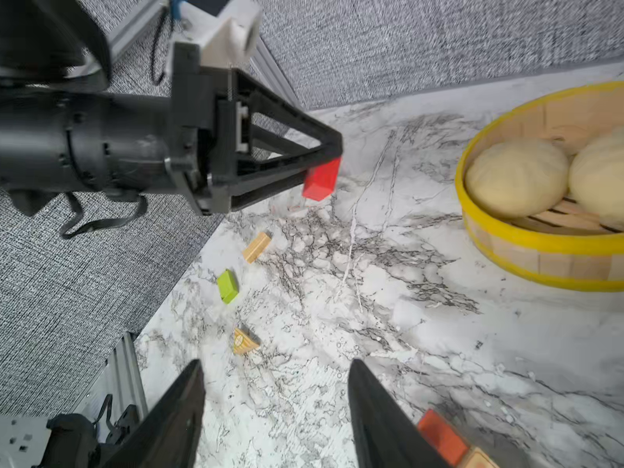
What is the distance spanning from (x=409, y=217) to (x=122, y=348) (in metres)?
0.68

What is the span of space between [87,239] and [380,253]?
1.981 feet

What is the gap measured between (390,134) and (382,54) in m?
0.17

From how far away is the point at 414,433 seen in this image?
2.63 inches

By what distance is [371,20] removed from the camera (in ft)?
1.59

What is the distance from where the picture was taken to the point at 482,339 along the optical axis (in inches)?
10.38

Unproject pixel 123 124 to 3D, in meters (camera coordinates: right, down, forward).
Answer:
(-0.102, -0.056, 0.127)

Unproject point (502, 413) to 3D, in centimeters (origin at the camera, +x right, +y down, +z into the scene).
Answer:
(14.6, 13.1, 23.3)

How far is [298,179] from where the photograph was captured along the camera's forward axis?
19.1 cm

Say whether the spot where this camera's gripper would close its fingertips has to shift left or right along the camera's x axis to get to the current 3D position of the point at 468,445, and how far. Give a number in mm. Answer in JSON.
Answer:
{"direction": "right", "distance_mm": 126}

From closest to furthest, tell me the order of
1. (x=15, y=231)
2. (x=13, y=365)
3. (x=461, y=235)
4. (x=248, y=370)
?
1. (x=461, y=235)
2. (x=248, y=370)
3. (x=15, y=231)
4. (x=13, y=365)

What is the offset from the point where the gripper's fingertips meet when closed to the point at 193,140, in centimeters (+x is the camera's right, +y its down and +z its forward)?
(-4.1, -8.8, 1.9)

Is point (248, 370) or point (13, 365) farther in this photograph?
point (13, 365)

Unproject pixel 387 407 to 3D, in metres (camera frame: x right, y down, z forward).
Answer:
(0.019, 0.042, 0.074)

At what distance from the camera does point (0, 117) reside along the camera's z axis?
11.1cm

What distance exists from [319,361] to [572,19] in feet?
1.65

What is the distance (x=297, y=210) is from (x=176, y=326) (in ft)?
1.09

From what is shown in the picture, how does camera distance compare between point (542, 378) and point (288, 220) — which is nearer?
point (542, 378)

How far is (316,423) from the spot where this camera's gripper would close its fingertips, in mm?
244

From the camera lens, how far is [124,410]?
46.1 cm

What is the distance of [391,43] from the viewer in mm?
500

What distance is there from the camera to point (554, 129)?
30.5 centimetres

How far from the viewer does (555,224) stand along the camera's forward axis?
261 mm

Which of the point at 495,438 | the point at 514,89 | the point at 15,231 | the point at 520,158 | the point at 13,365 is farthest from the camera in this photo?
the point at 13,365

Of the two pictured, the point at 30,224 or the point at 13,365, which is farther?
the point at 13,365

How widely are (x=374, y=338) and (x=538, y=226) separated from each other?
0.18 meters

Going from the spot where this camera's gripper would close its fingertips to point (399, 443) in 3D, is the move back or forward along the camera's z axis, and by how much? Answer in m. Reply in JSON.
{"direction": "back", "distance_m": 0.031}
